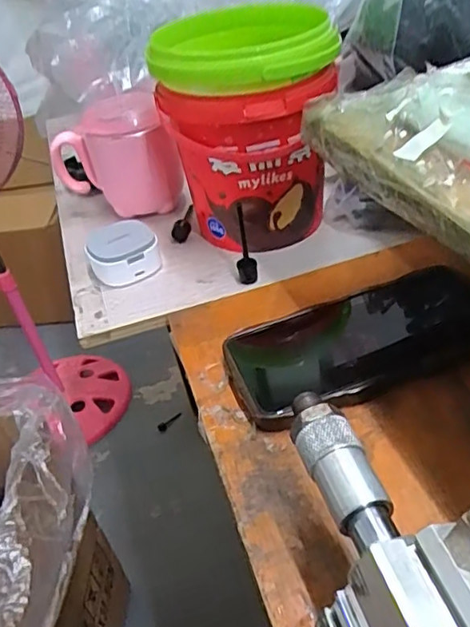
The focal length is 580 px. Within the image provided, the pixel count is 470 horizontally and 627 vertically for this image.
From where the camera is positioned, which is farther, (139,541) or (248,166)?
(139,541)

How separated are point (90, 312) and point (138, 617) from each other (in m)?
0.799

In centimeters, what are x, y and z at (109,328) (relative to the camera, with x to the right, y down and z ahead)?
(-9.1, 1.1, 42.2)

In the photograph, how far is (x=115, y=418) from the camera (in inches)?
53.07

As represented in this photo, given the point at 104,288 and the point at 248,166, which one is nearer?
the point at 248,166

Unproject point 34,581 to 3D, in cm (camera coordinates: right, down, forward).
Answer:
(-19.7, 26.4, 57.2)

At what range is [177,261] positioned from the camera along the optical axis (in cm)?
48.1

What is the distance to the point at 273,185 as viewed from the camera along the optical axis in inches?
17.00

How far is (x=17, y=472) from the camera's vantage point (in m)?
0.658

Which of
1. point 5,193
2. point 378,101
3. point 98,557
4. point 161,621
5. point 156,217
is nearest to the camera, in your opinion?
point 378,101

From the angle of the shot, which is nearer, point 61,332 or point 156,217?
point 156,217

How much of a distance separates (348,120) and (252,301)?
5.99 inches

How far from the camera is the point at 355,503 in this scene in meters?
0.201

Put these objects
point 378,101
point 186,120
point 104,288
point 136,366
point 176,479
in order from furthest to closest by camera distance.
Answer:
point 136,366
point 176,479
point 104,288
point 186,120
point 378,101

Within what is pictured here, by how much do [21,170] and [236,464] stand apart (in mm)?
1382

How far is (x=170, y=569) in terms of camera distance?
3.477 feet

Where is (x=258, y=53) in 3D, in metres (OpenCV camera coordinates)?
(0.015, -0.164, 0.371)

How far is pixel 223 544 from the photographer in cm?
107.2

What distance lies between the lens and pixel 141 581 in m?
1.052

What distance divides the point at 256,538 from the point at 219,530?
86.6cm

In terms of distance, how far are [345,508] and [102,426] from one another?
3.921ft

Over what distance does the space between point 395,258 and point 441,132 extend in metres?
0.178

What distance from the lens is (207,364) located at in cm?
37.4
